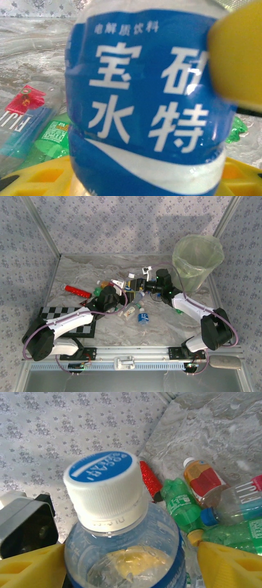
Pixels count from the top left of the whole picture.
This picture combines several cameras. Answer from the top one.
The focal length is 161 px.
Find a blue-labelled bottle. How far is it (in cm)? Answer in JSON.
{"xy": [147, 102], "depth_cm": 4.9}
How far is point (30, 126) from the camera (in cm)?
20.7
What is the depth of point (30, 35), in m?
0.38
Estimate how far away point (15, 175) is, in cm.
6.4
